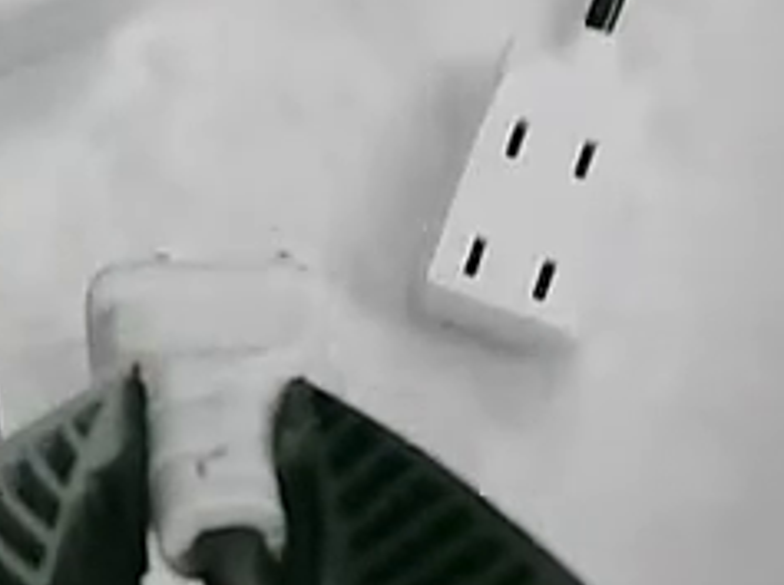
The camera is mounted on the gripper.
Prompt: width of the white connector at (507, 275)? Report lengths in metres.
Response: 0.023 m or so.

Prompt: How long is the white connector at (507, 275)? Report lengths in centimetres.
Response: 5.2 cm or so.

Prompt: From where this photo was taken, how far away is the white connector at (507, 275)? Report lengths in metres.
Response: Maybe 0.251 m.

